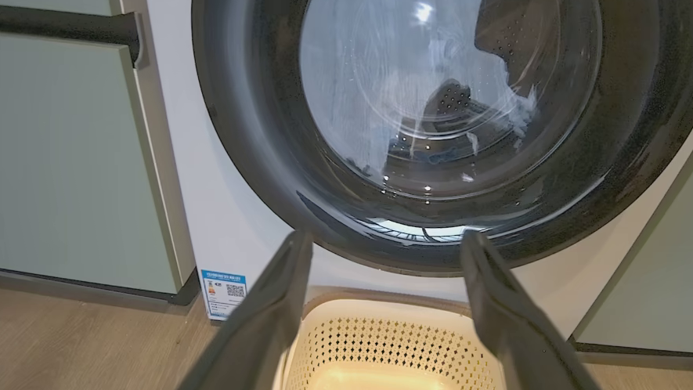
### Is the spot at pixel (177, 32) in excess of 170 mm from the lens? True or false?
True.

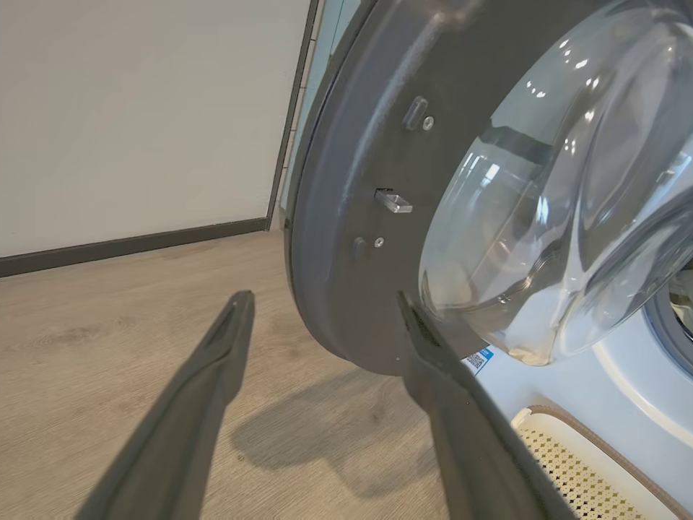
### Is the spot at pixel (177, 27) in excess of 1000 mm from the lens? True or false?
False.

